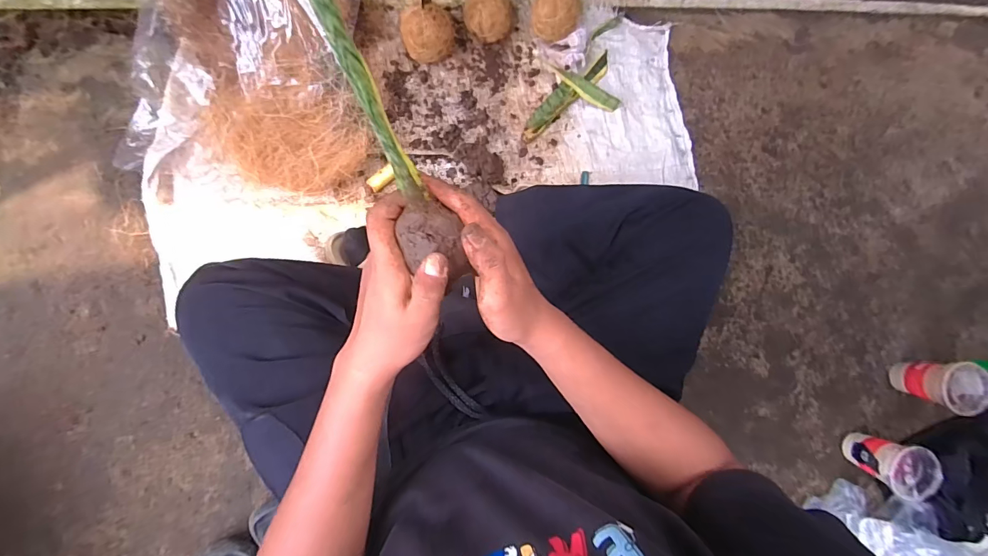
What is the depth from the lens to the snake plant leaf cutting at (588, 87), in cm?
76.3
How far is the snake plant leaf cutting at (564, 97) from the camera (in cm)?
76.0
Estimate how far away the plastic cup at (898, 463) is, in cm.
76.0
